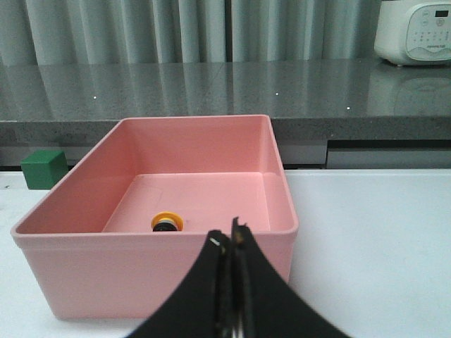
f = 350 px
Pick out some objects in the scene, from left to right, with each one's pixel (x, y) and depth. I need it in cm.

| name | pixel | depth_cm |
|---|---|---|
| green block | [42, 170] | 55.9 |
| pink plastic bin | [118, 234] | 28.4 |
| yellow and black round object | [164, 221] | 41.1 |
| white rice cooker | [409, 32] | 86.0 |

